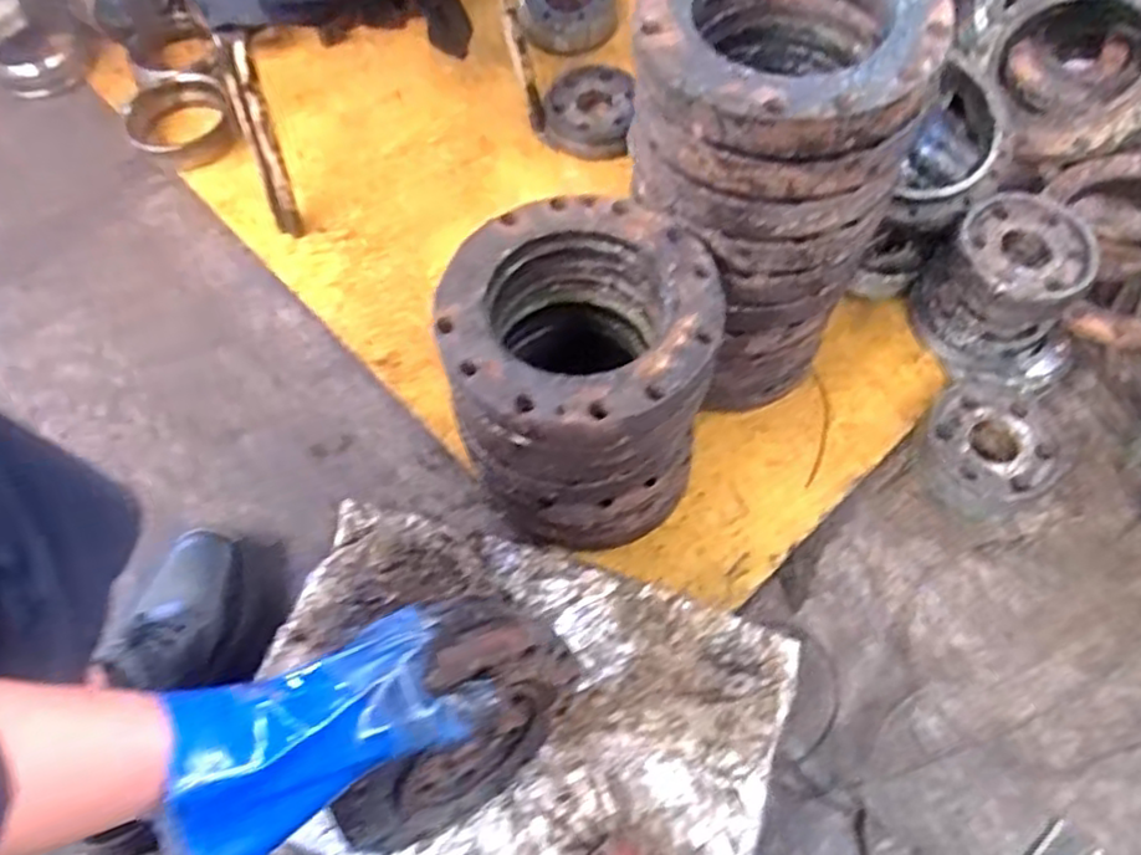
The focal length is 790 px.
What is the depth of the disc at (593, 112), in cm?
97.1
